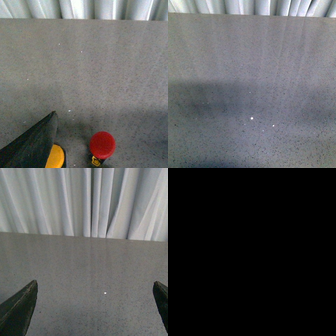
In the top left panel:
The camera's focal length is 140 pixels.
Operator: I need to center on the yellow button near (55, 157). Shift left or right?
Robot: Left.
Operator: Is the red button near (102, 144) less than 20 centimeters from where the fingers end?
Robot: Yes.
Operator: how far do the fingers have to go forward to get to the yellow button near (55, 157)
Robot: 4.0 centimeters.
